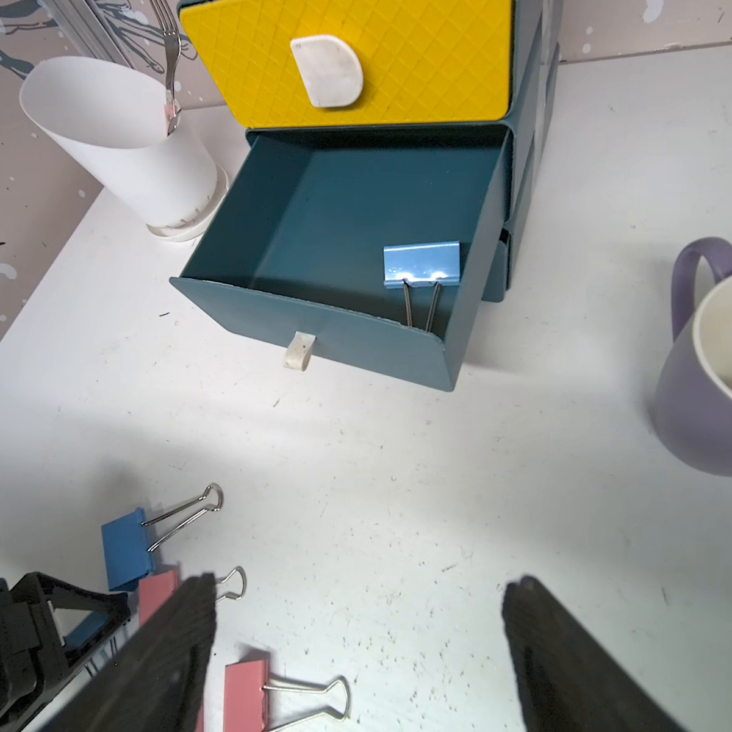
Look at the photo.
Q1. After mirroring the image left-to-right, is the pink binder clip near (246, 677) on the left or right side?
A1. Right

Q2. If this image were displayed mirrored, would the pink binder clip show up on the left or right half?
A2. Right

